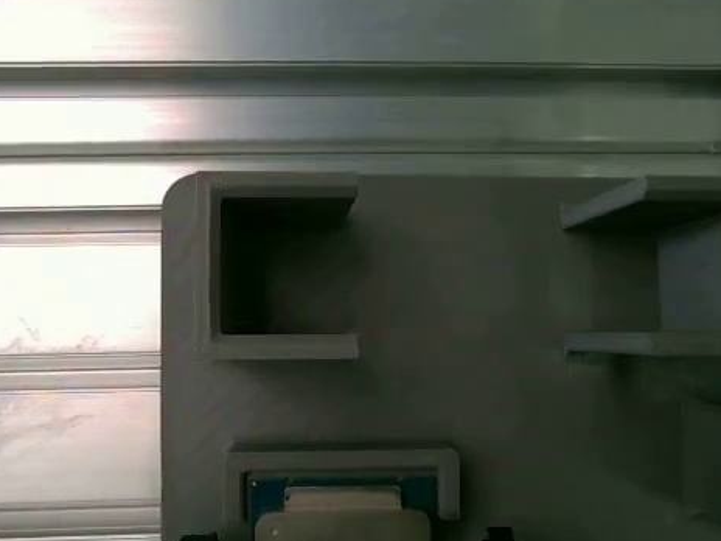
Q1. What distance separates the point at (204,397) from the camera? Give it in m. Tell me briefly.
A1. Estimated at 0.157 m.

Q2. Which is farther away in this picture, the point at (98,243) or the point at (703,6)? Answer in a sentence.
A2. The point at (703,6) sits farther back.

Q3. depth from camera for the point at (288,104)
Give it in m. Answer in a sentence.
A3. I'd estimate 0.175 m.

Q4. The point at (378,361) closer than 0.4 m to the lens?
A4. Yes

